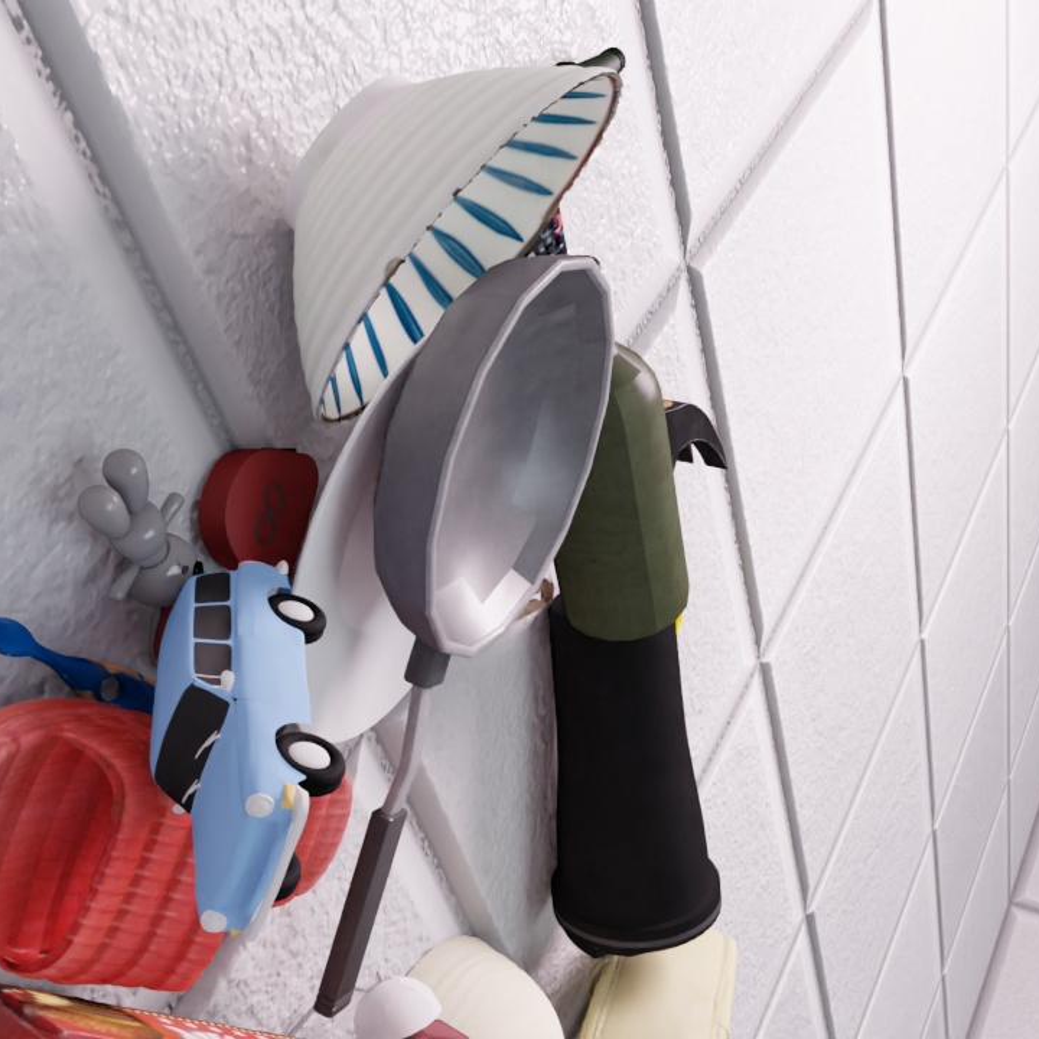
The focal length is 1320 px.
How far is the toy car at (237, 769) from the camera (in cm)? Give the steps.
Endpoints: (196, 574), (247, 928)
True size ≈ 11.9 cm
Apparent size = √((247 − 196)² + (928 − 574)²) = 358 px
Distance = focal length × true size ÷ apparent size = 1320 × 11.9 ÷ 358 = 43.9 cm
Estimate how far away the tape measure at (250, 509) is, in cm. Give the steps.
Endpoints: (290, 448), (291, 571)
True size ≈ 5.0 cm
Apparent size = √((291 − 290)² + (571 − 448)²) = 123 px
Distance = focal length × true size ÷ apparent size = 1320 × 5.0 ÷ 123 = 53.7 cm
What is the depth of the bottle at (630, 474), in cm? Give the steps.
Endpoints: (616, 342), (652, 635)
True size ≈ 15.4 cm
Apparent size = √((652 − 616)² + (635 − 342)²) = 295 px
Distance = focal length × true size ÷ apparent size = 1320 × 15.4 ÷ 295 = 68.9 cm
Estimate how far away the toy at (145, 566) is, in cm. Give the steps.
Endpoints: (82, 491), (157, 655)
True size ≈ 6.8 cm
Apparent size = √((157 − 82)² + (655 − 491)²) = 180 px
Distance = focal length × true size ÷ apparent size = 1320 × 6.8 ÷ 180 = 49.9 cm
